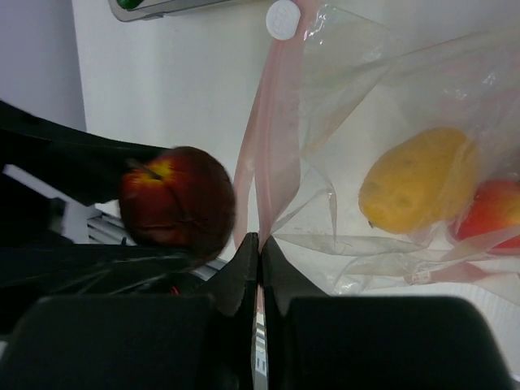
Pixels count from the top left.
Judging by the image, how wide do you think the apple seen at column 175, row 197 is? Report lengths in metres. about 0.061 metres
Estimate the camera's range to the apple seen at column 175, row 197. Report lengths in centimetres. about 15.2 centimetres
